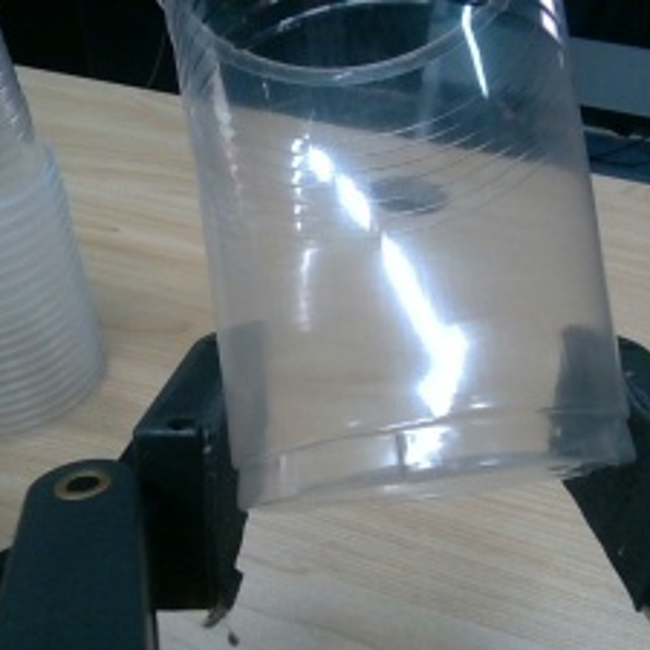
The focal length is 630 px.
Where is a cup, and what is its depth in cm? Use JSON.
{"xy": [423, 374], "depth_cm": 6.8}
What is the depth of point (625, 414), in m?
0.078
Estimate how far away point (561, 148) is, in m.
0.075
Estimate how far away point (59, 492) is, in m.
0.064
